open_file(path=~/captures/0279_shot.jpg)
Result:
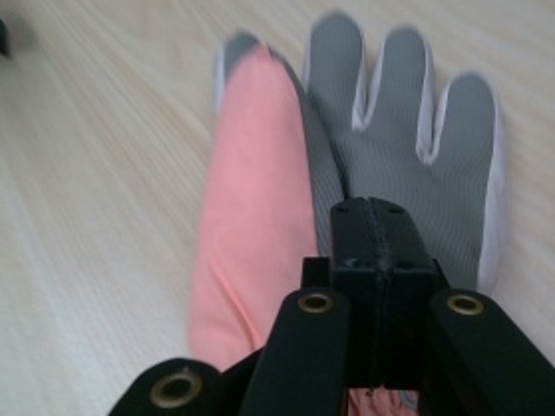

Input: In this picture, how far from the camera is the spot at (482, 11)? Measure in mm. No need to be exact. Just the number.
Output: 206
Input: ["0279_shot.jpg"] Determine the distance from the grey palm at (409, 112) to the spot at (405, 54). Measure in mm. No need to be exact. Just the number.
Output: 32
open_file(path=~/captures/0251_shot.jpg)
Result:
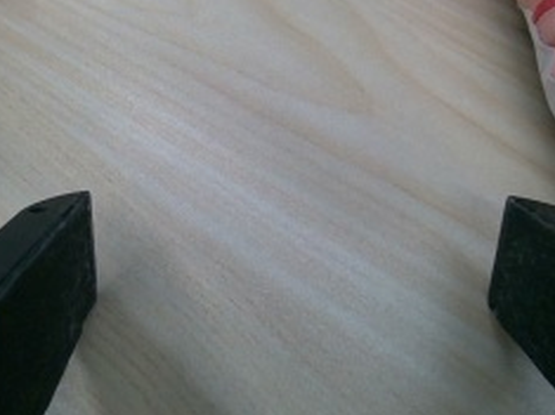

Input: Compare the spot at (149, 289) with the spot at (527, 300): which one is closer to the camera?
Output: spot at (527, 300)
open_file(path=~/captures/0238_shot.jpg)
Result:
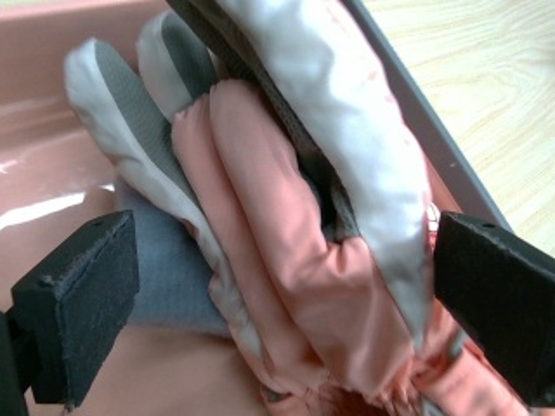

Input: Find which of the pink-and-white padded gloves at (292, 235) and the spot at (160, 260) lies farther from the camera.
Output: spot at (160, 260)
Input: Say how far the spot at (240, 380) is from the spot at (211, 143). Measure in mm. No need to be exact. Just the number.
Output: 132
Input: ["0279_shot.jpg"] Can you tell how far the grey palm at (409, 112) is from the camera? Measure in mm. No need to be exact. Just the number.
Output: 184
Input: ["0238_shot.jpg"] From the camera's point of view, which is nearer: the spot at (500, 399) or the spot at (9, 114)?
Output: spot at (500, 399)
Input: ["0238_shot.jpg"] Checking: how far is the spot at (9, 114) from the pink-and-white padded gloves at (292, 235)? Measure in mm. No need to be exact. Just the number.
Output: 158
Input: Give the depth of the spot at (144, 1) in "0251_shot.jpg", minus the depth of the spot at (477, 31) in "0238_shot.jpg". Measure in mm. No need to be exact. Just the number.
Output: -240
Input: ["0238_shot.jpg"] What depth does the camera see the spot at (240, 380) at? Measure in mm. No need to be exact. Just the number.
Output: 183
